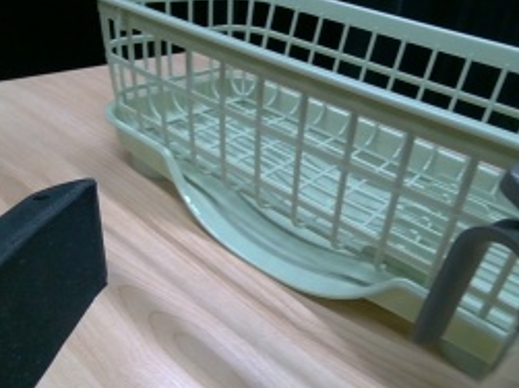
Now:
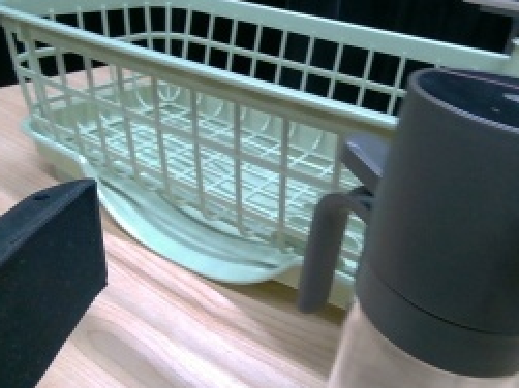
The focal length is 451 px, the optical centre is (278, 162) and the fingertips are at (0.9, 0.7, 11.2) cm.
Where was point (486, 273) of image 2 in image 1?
out of view
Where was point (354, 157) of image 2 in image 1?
out of view
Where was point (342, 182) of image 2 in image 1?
[465, 206]
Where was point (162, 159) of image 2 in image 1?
[244, 158]
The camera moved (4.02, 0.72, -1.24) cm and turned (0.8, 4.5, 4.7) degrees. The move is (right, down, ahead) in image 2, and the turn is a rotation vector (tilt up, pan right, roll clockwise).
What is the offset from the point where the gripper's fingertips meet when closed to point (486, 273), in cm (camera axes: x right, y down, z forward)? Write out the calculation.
Match in image 1: out of view, so can't triangulate
Estimated depth: about 10.7 cm
Right of the camera = (x - centre x) * depth / focal length = (486 - 278) * 10.7 / 451 = 4.9 cm
Down from the camera = (y - centre y) * depth / focal length = (273 - 162) * 10.7 / 451 = 2.6 cm
Offset = (right, down, depth) - fingertips = (4.9, 2.6, 10.7) - (0.9, 0.7, 11.2) = (4.0, 1.9, -0.5) cm
Between the fingers? maybe
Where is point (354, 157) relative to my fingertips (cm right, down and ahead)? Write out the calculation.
Match in image 1: out of view, so can't triangulate
Estimated depth: about 16.2 cm
Right of the camera = (x - centre x) * depth / focal length = (354 - 278) * 16.2 / 451 = 2.7 cm
Down from the camera = (y - centre y) * depth / focal length = (157 - 162) * 16.2 / 451 = -0.2 cm
Offset = (right, down, depth) - fingertips = (2.7, -0.2, 16.2) - (0.9, 0.7, 11.2) = (1.8, -0.9, 5.0) cm
Between the fingers? no
